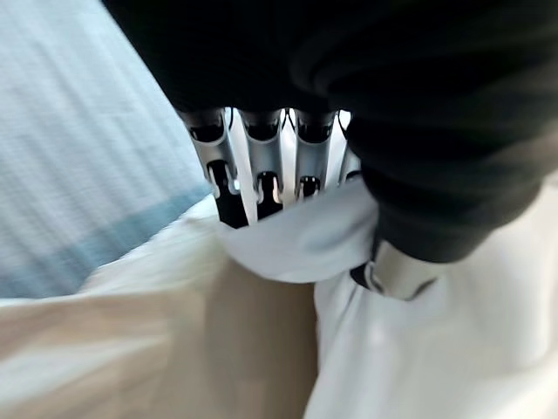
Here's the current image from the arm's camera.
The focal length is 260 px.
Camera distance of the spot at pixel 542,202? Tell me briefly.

Looks like 15.2 centimetres.

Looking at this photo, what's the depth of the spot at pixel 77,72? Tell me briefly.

Looks like 76.0 centimetres.

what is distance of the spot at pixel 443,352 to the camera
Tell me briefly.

The camera is 12.6 centimetres from the spot at pixel 443,352.

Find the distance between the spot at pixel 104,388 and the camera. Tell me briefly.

About 15.2 centimetres.

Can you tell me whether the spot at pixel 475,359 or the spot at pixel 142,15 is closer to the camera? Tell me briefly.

The spot at pixel 142,15 is the nearer one.

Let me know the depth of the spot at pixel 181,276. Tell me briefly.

Looks like 19.9 centimetres.

